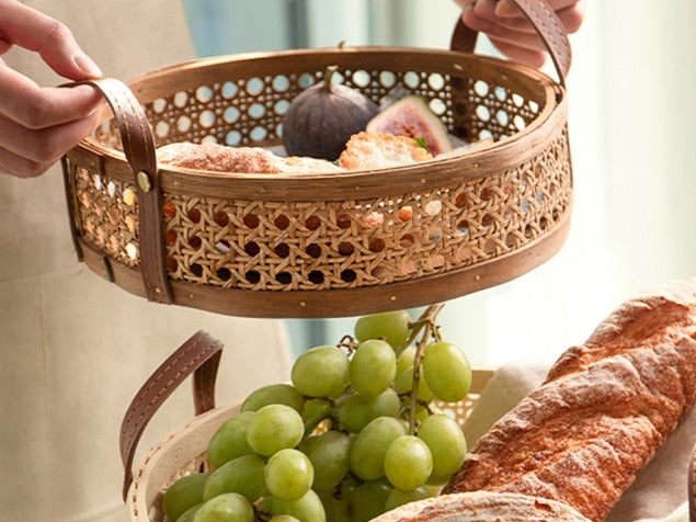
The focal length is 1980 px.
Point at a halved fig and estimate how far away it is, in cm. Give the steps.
Pixel: (413, 123)
Edge pixels: (380, 111), (453, 145)
Size in pixels = √((453 - 380)² + (145 - 111)²) = 81 px
Physical size ≈ 4.3 cm
Depth = focal length × physical size / size in pixels = 1980 × 4.3 / 81 = 105.1 cm
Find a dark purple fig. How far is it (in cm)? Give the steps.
Pixel: (326, 118)
Edge pixels: (285, 148), (361, 92)
Size in pixels = √((361 - 285)² + (148 - 92)²) = 94 px
Physical size ≈ 4.9 cm
Depth = focal length × physical size / size in pixels = 1980 × 4.9 / 94 = 103.2 cm
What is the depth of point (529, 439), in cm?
102.3
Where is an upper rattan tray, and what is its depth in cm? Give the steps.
Pixel: (328, 211)
Edge pixels: (69, 206), (569, 158)
Size in pixels = √((569 - 69)² + (206 - 158)²) = 502 px
Physical size ≈ 23.2 cm
Depth = focal length × physical size / size in pixels = 1980 × 23.2 / 502 = 91.5 cm
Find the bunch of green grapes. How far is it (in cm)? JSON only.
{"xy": [322, 455], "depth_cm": 102.1}
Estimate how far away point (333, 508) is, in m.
1.024
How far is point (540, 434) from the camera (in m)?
1.024
